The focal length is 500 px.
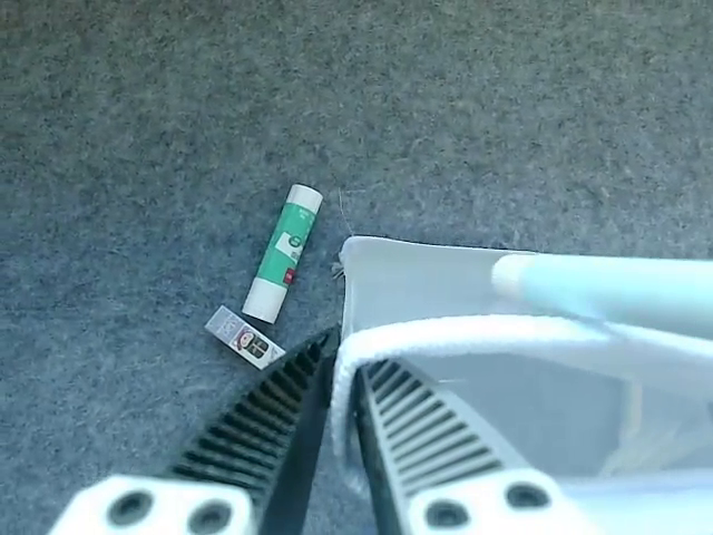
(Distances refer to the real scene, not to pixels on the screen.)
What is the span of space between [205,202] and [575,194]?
0.725ft

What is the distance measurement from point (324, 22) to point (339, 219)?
0.126m

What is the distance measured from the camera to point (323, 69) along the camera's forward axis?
1.022 feet

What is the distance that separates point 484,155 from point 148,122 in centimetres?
20.3

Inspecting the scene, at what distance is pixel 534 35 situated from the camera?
0.320 metres

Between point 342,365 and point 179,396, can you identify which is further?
point 179,396

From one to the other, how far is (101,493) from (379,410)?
0.165 ft

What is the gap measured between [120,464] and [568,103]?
33.4cm

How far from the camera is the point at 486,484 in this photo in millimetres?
77

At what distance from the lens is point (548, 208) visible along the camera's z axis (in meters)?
0.303

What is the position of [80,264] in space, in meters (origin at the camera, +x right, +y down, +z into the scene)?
(-0.158, 0.000, 0.289)

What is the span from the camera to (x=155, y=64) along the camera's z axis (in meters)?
0.309

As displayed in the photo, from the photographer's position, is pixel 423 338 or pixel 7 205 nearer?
pixel 423 338

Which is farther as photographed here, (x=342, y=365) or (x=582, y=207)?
(x=582, y=207)

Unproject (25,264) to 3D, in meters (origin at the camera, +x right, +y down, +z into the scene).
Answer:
(-0.189, 0.000, 0.288)

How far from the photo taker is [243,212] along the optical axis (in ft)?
0.972

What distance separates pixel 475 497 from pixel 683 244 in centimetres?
29.4

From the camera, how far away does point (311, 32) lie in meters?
0.315

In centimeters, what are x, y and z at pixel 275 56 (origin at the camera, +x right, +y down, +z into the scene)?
(-5.0, -12.9, 31.2)

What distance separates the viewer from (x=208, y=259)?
0.956 feet

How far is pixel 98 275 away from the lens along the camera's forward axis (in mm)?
288
